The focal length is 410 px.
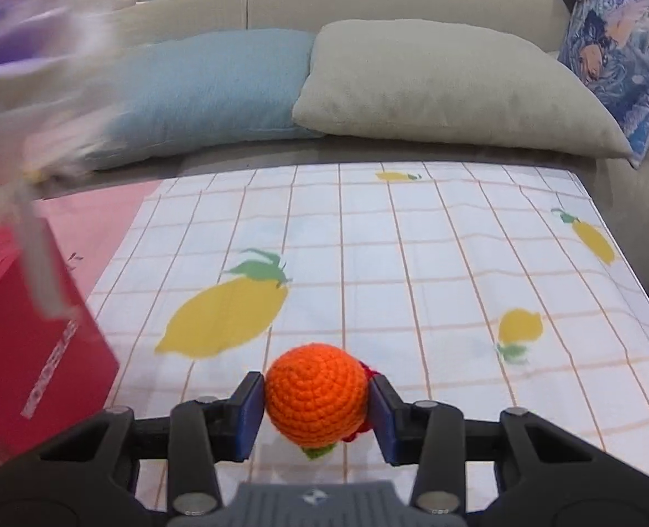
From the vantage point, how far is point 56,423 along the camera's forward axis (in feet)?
0.584

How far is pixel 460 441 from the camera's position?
78 millimetres

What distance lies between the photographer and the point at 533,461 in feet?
0.206

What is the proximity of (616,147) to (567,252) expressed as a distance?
10.21 inches

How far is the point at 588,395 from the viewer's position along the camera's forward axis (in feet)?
0.681

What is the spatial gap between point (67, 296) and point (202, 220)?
20.2cm

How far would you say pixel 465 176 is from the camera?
430 millimetres

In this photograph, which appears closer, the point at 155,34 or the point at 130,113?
the point at 130,113

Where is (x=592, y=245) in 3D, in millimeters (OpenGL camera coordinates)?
(266, 21, -351)

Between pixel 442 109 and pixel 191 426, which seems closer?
pixel 191 426

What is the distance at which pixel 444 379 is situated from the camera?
233mm

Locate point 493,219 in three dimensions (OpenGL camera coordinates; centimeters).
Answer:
(15.8, 4.3, -36.5)

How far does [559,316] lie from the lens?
26.3cm

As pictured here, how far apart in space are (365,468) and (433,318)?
0.384 feet

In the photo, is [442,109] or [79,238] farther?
[442,109]

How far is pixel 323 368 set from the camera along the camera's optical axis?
0.136m

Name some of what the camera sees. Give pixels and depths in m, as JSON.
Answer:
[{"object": "red box", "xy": [9, 350], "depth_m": 0.150}, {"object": "orange crocheted ball", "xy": [316, 392], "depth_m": 0.130}, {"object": "beige sofa", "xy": [402, 1], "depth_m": 0.980}, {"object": "lemon-print tablecloth", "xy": [435, 272], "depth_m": 0.311}]

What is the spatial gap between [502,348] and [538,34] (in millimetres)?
1156
